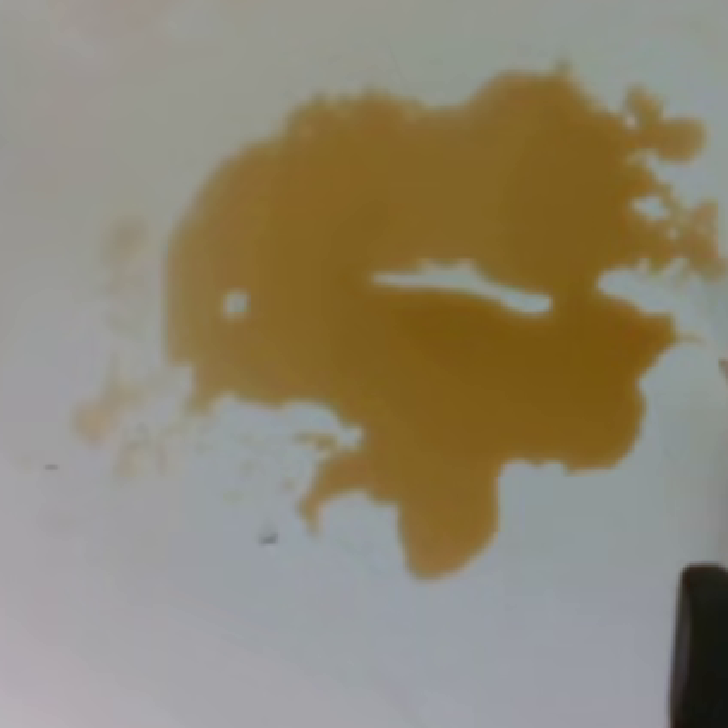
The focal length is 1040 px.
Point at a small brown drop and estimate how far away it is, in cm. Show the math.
Location: (519, 181)
Opposite edges: (309, 520), (539, 74)
Apparent span = sqrt((539 - 309)**2 + (520 - 74)**2) = 502 px
Actual span ~ 15.5 cm
Depth = focal length * actual span / apparent span = 1040 * 15.5 / 502 = 32.1 cm
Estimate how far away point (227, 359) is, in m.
0.327
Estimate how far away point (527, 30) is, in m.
0.332
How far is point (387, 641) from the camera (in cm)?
30.6
